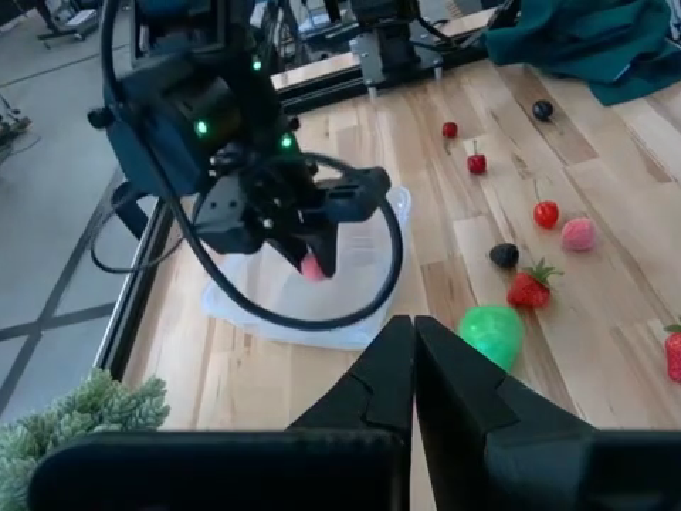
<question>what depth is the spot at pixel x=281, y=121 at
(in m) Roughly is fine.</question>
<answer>about 0.31 m</answer>
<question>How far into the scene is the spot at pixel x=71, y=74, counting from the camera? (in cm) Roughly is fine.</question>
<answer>about 452 cm</answer>
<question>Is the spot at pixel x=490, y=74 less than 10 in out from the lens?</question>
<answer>no</answer>
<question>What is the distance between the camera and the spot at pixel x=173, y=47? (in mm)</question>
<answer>about 284 mm</answer>
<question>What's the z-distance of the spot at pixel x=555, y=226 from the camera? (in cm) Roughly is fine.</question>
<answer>about 44 cm</answer>
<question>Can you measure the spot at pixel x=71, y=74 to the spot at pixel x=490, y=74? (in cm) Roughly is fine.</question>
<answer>about 494 cm</answer>
